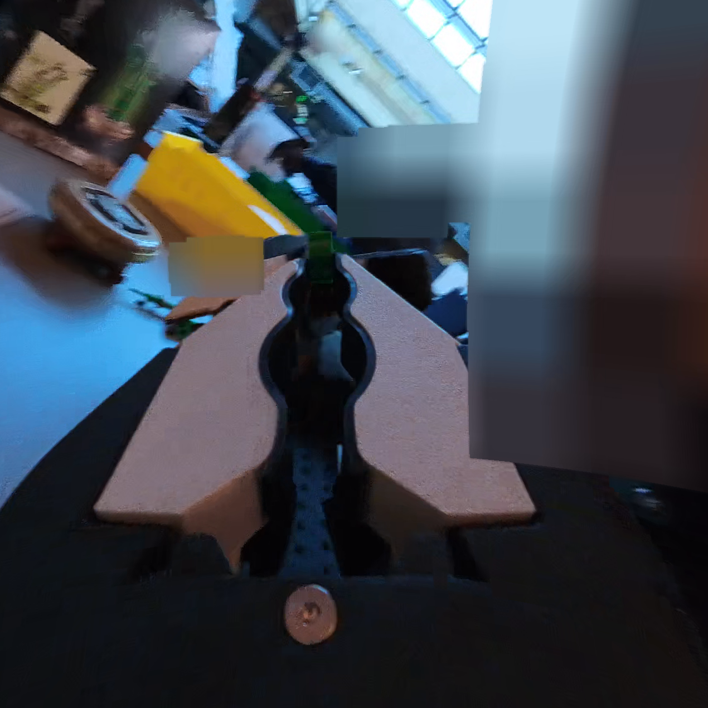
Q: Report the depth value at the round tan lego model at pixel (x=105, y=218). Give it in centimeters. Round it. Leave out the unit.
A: 37
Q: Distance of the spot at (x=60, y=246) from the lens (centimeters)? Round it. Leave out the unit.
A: 36
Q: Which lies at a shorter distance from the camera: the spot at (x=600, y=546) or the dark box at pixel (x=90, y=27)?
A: spot at (x=600, y=546)
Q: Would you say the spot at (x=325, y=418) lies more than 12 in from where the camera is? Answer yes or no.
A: Yes
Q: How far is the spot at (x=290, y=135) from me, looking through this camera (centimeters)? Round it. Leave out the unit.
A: 167
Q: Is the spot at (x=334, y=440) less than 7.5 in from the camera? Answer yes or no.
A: No
